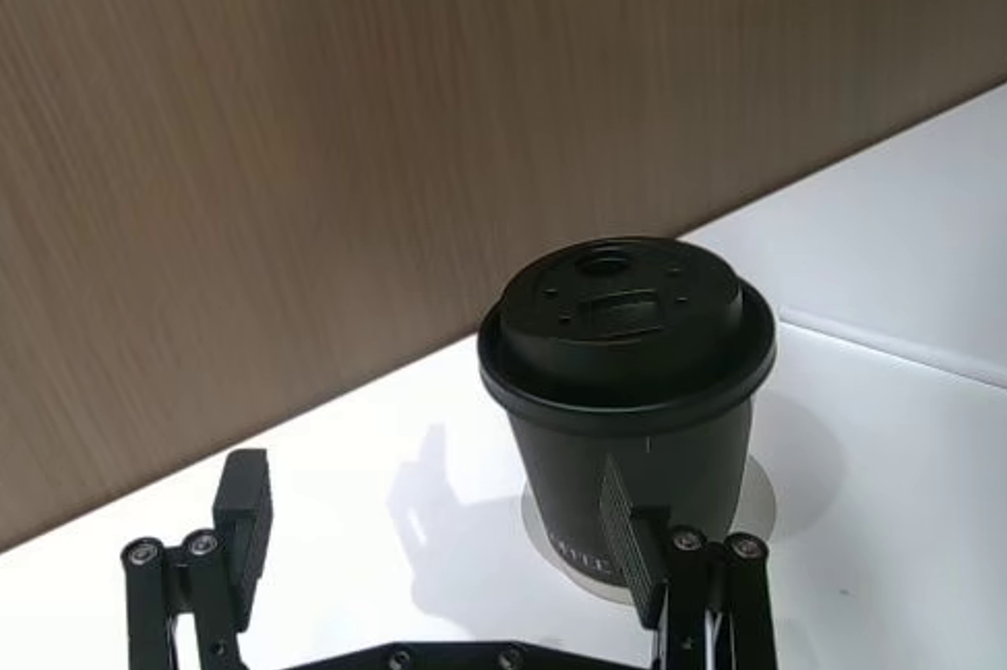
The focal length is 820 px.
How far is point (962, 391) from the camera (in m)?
0.316
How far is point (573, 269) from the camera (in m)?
0.229
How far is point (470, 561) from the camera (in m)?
0.290
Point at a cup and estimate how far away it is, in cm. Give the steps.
Location: (627, 350)
Edge pixels: (519, 446), (773, 341)
Apparent span = √((773 - 519)² + (446 - 341)²) = 275 px
Real span ≈ 7.5 cm
Distance from the camera = focal length · real span / apparent span = 820 · 7.5 / 275 = 22.4 cm
